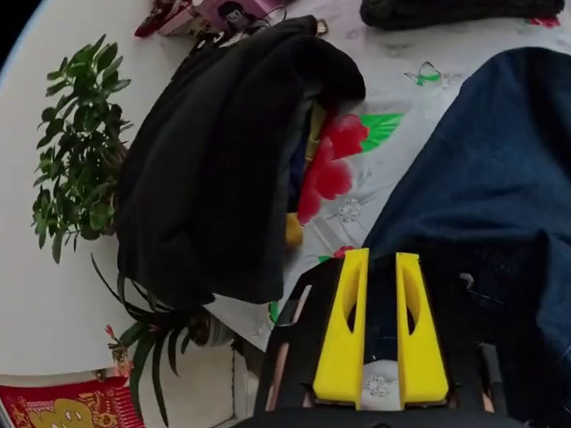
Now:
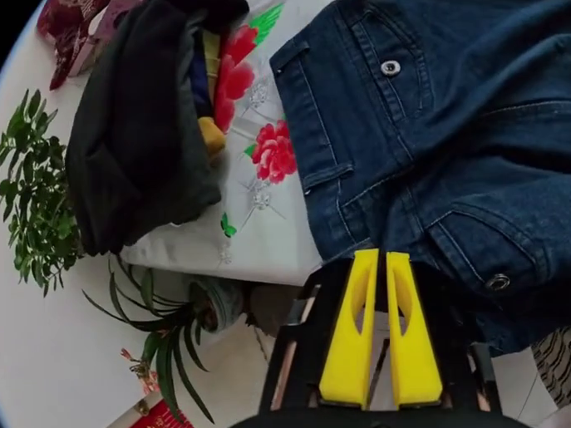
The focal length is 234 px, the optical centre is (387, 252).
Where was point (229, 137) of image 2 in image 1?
[307, 233]
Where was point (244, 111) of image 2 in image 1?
[330, 217]
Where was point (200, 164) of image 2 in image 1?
[276, 265]
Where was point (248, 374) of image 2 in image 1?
[211, 387]
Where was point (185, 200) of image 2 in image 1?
[250, 292]
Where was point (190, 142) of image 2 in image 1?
[273, 242]
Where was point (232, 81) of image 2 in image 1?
[326, 174]
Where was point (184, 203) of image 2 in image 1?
[248, 293]
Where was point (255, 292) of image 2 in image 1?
hidden
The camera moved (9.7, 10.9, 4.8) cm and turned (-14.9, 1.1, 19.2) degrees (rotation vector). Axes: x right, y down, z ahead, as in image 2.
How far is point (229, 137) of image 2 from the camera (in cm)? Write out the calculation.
Same point in image 1: (307, 233)
Lens distortion: too large to triangulate
Estimated depth ~ 30.1 cm
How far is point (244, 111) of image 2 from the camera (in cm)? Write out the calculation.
Same point in image 1: (330, 217)
Lens distortion: too large to triangulate
Estimated depth ~ 28.4 cm
